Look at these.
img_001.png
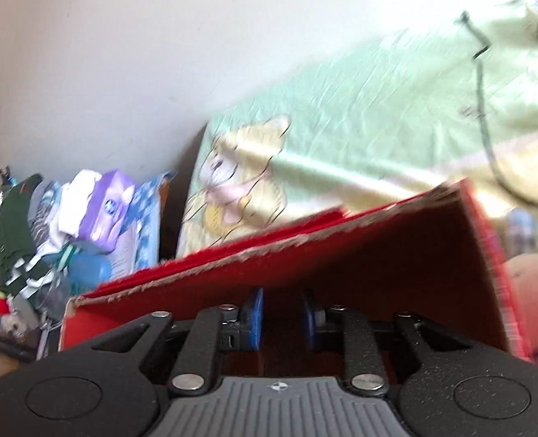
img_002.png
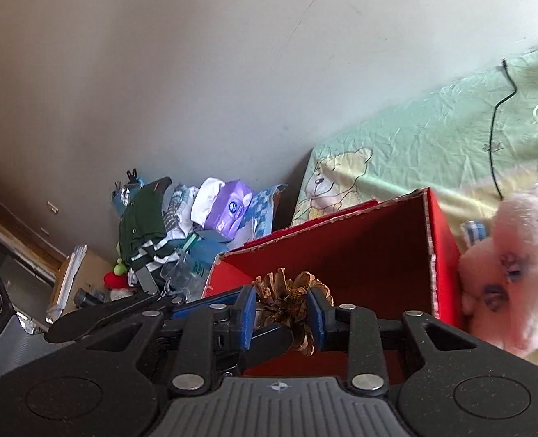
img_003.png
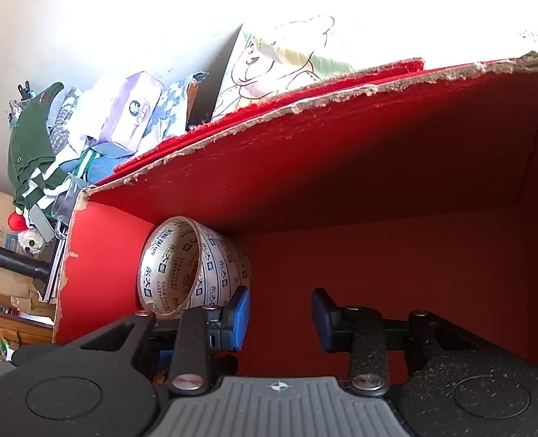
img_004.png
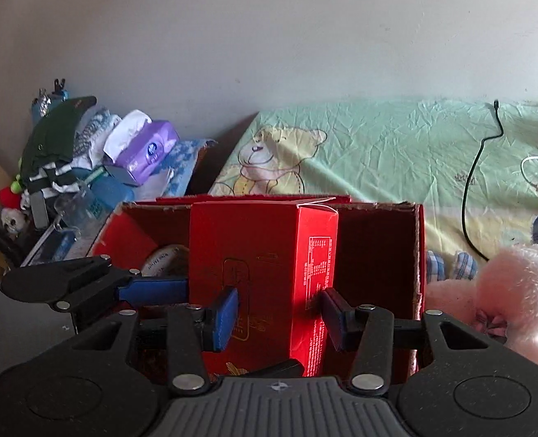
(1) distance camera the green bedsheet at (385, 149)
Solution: 0.43 m.
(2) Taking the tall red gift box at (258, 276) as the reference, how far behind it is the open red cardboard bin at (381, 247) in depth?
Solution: 0.09 m.
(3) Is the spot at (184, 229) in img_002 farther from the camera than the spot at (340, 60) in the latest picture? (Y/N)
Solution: Y.
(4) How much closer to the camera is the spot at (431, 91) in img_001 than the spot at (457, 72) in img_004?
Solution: 0.13 m.
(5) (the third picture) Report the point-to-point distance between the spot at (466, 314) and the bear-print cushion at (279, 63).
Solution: 0.33 m.
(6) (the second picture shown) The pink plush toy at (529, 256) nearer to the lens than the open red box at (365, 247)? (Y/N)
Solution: Y.
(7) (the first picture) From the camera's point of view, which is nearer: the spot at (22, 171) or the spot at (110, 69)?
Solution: The spot at (110, 69).
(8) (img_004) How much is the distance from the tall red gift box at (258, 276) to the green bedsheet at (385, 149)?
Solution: 0.37 m.
